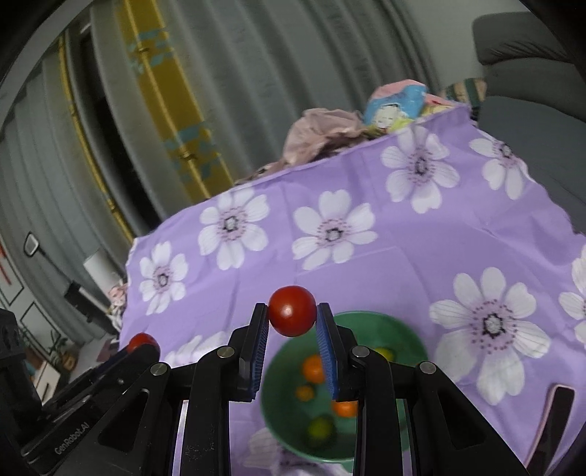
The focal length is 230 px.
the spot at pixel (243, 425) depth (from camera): 26.8 cm
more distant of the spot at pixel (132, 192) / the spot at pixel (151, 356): the spot at pixel (132, 192)
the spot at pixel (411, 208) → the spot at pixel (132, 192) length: 129.1 cm
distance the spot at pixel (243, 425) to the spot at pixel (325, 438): 14.1 cm
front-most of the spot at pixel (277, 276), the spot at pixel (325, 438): the spot at pixel (325, 438)
